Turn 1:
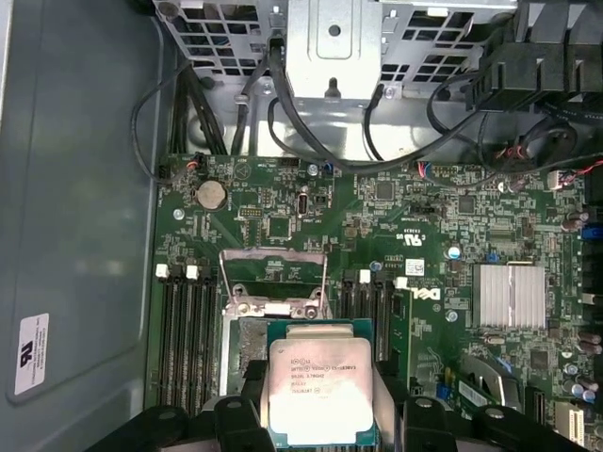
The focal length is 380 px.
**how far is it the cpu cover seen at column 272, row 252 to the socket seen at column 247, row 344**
approx 2.6 in

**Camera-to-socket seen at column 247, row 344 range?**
I'd say 10.1 in.

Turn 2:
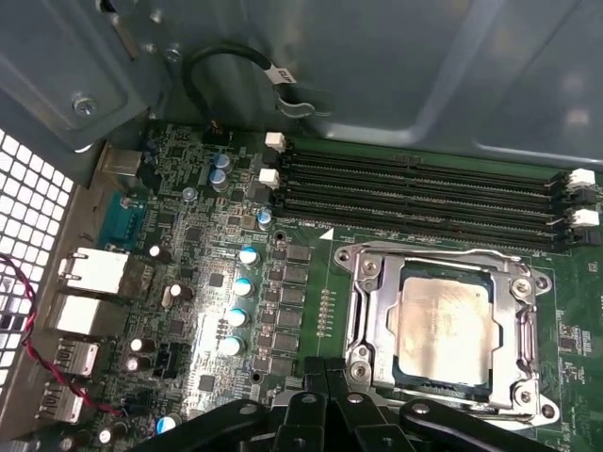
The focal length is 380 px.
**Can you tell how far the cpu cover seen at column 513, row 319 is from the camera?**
6.5 in or so.

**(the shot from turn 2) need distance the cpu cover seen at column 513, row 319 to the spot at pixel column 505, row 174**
I get 2.9 in.

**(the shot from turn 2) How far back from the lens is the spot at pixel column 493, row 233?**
The depth is 7.1 in.

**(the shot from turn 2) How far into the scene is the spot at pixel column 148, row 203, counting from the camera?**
Close to 7.5 in.

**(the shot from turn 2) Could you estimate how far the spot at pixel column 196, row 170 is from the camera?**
Around 7.7 in.

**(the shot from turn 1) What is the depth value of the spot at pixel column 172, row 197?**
Somewhere near 10.6 in.

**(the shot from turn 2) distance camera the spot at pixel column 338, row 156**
I'd estimate 7.6 in.

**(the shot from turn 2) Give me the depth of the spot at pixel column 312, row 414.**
Looks like 4.0 in.

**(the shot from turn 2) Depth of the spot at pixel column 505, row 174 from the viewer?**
Roughly 7.5 in from the viewpoint.

